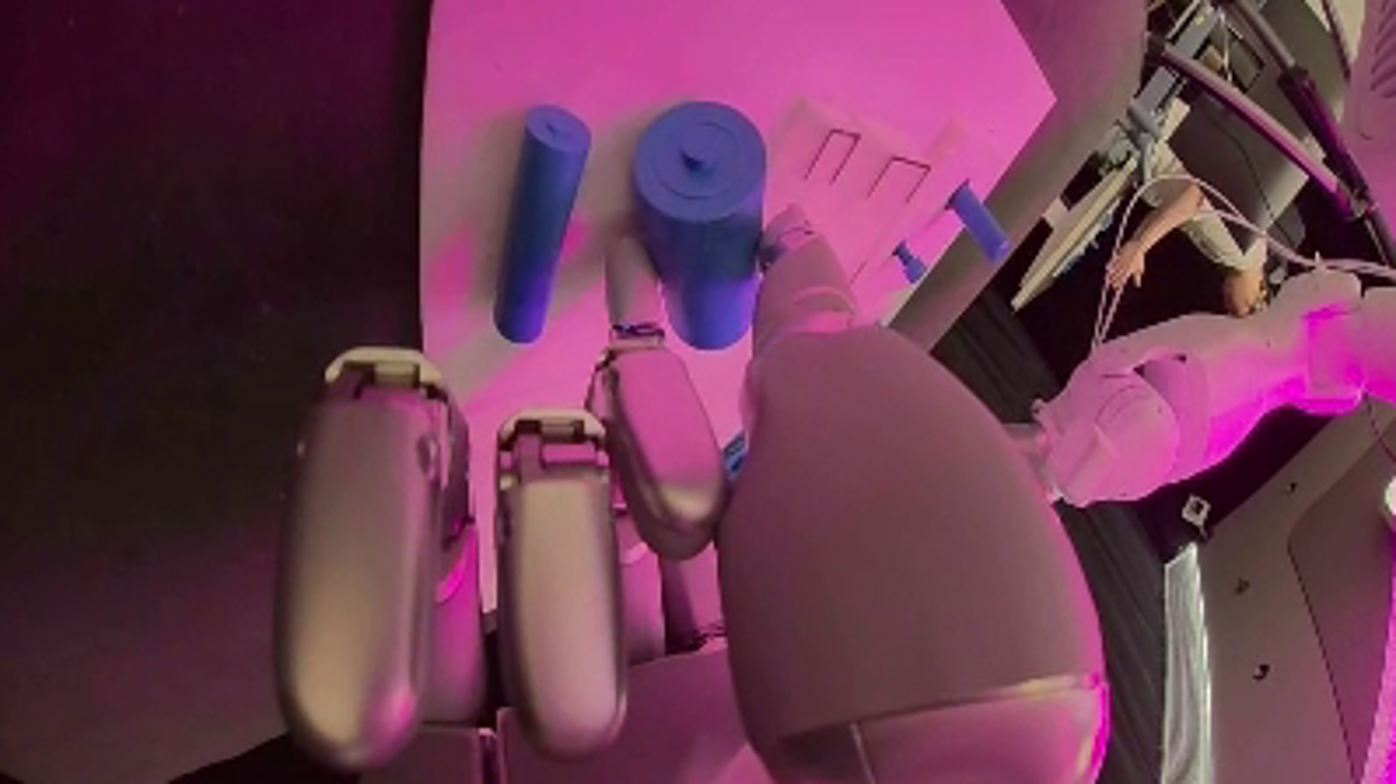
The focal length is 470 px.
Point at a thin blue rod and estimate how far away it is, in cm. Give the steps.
Location: (540, 218)
Edges: (521, 339), (562, 108)
Apparent size = √((562 - 521)² + (339 - 108)²) = 235 px
Actual size ≈ 4.8 cm
Depth = focal length × actual size / apparent size = 470 × 4.8 / 235 = 9.6 cm
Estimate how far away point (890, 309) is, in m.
0.393
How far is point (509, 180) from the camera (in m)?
0.100
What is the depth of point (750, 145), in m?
0.113
